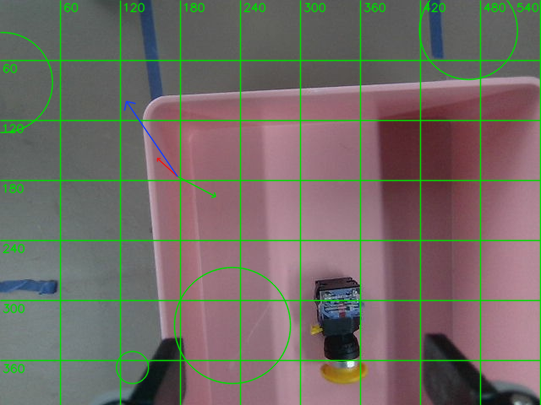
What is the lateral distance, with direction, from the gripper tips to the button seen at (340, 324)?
1.6 inches to the right, more or less.
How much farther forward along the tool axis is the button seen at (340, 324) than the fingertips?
5.6 inches forward.
